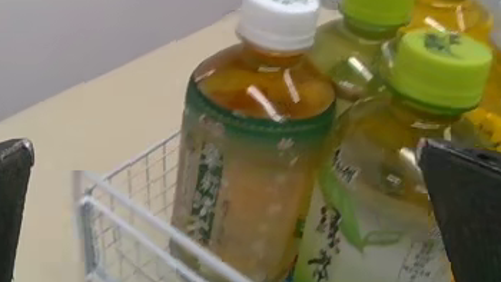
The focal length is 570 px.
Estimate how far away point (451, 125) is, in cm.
19.5
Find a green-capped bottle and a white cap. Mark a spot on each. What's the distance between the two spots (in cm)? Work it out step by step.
Green-capped bottle: at (371, 274), depth ≈ 20.6 cm
White cap: at (279, 15), depth ≈ 21.4 cm
Difference in the image plane ≈ 10.1 cm
Depth difference = 21.4 - 20.6 = 0.8 cm
Straight-line distance = √(difference in the image plane² + depth difference²) = √(10.1² + 0.8²) = 10.1 cm
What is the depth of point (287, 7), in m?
0.22
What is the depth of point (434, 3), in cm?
28.8
